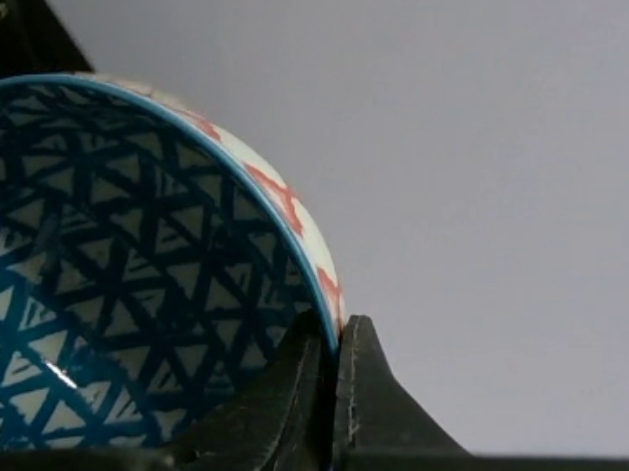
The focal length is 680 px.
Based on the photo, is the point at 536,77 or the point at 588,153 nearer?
the point at 536,77

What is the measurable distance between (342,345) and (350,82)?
0.737 feet

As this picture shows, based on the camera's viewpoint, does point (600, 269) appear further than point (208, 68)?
Yes

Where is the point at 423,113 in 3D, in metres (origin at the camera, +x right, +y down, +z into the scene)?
(0.054, -0.060, 0.333)

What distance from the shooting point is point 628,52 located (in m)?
0.312

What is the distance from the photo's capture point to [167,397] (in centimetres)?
18.9

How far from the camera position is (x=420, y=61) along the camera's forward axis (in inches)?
12.51

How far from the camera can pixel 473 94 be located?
32.6 cm

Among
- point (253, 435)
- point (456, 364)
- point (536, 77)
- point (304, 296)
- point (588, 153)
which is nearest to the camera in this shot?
point (253, 435)

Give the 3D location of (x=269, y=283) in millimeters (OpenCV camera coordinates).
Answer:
(-11, 12, 174)

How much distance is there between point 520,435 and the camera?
0.478 meters

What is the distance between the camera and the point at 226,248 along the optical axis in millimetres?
175

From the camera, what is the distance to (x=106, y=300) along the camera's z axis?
0.187 metres

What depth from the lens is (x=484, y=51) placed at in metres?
0.314

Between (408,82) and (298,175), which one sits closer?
(408,82)

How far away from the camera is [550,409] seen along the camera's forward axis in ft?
1.511

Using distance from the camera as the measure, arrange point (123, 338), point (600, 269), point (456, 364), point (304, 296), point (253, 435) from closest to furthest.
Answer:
1. point (253, 435)
2. point (304, 296)
3. point (123, 338)
4. point (600, 269)
5. point (456, 364)

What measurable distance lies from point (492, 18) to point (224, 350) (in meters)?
0.206

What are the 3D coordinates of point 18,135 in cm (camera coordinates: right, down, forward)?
(-6.6, -2.2, 15.7)

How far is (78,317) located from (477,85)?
0.218m

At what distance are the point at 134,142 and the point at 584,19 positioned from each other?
0.231 metres

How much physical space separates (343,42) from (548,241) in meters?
0.163

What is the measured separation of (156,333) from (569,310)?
296 millimetres
